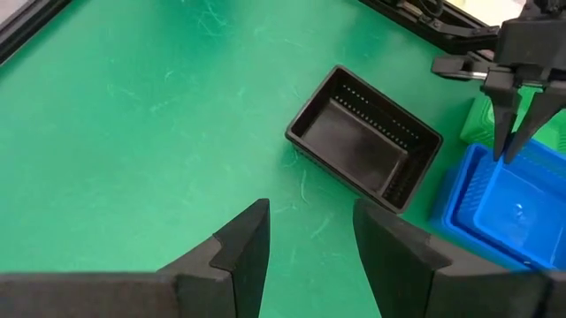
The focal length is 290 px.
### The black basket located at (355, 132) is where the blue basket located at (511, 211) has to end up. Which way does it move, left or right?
left

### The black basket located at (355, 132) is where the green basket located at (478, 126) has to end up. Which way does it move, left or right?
left

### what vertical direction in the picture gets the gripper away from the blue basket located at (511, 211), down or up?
up

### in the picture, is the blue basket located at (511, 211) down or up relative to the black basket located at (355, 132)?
down

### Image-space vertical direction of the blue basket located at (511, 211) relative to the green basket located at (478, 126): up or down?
down

